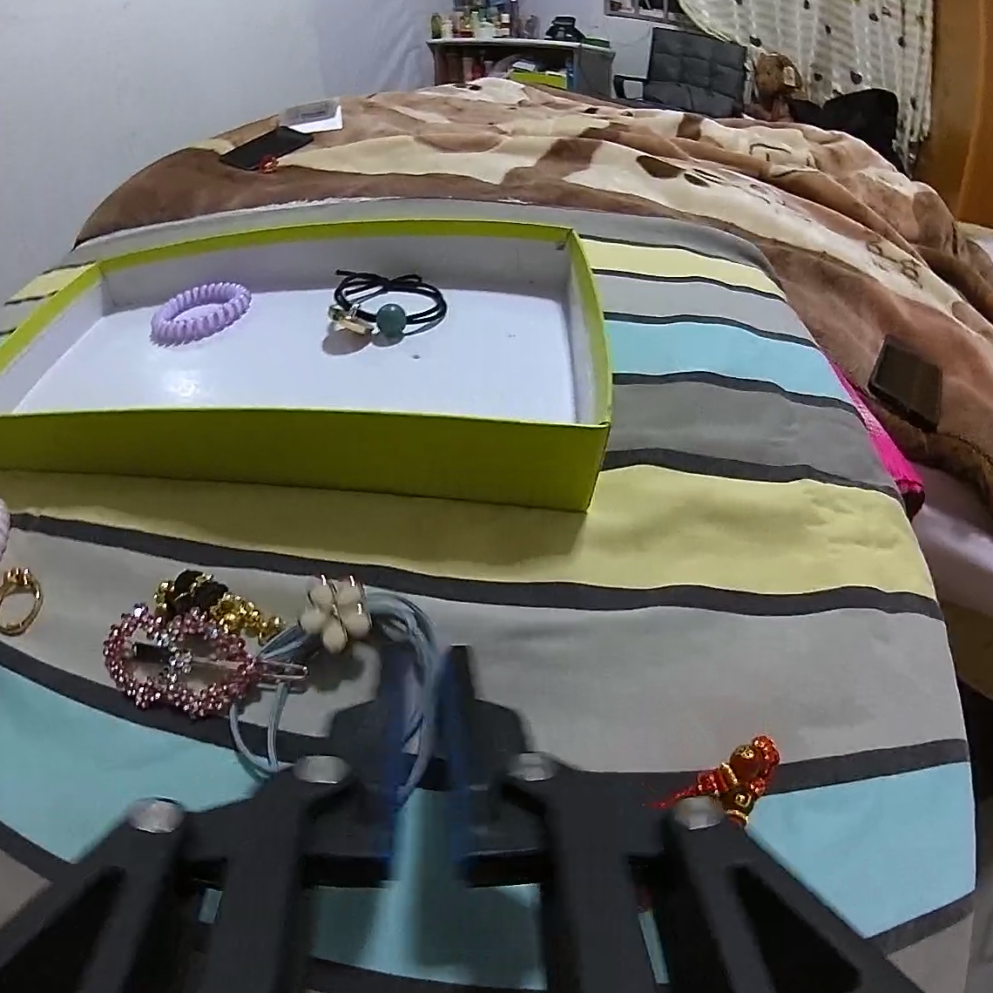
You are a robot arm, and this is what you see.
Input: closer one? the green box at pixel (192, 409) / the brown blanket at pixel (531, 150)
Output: the green box
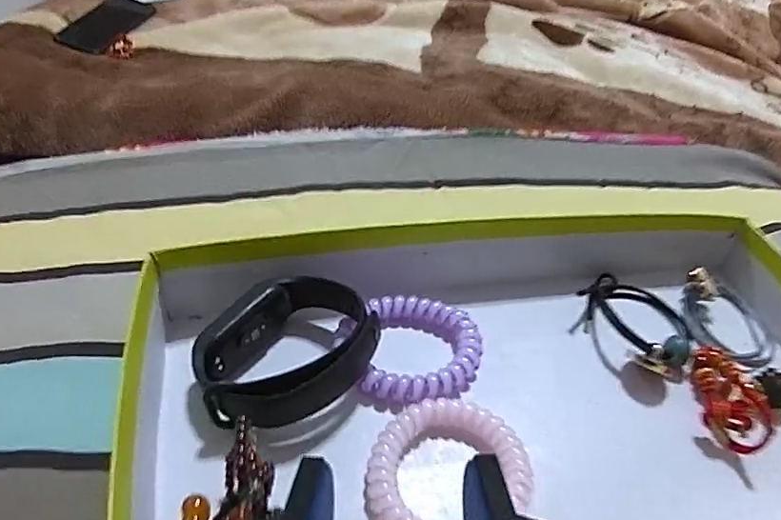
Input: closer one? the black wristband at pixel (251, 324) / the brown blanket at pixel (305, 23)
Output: the black wristband
